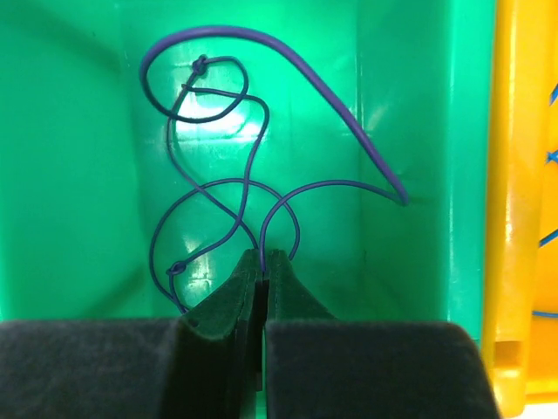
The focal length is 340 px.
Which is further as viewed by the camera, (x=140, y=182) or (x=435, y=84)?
(x=140, y=182)

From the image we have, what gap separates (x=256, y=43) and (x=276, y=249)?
0.279ft

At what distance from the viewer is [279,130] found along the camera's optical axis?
0.146 metres

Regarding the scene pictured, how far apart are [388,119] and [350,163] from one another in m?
0.037

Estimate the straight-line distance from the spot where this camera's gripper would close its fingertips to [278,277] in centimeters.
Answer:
4.4

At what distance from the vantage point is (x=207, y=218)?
152mm

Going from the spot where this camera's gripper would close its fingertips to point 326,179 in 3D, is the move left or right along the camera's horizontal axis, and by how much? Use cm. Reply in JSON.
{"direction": "right", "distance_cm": 2.6}

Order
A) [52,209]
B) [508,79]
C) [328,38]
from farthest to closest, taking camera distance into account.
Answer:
[328,38] → [52,209] → [508,79]

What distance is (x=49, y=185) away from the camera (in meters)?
0.099

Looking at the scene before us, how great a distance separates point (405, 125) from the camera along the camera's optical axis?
9.9 centimetres

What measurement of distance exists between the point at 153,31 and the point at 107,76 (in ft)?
0.089

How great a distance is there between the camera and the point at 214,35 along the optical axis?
5.43 inches

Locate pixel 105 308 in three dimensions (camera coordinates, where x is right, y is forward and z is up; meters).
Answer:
(-0.063, 0.122, -0.035)

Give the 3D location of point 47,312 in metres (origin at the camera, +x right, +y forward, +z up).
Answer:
(-0.066, 0.096, -0.028)

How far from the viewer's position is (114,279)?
0.422 feet

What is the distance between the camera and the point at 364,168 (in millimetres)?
143

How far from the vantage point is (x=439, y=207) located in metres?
0.081

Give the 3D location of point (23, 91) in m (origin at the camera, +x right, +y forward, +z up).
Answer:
(-0.070, 0.091, 0.032)

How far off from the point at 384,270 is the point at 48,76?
12.6 centimetres

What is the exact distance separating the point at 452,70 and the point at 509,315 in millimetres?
57

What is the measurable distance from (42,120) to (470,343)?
115 mm

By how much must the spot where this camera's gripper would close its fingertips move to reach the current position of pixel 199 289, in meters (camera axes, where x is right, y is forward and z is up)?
(-0.032, 0.009, -0.016)

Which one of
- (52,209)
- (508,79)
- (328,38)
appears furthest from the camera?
(328,38)

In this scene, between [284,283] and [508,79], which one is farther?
[284,283]

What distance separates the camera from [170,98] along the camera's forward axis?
0.143m

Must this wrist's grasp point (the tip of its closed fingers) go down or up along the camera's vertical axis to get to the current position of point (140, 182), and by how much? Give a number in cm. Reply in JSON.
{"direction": "up", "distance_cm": 3.2}

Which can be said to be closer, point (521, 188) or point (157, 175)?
point (521, 188)
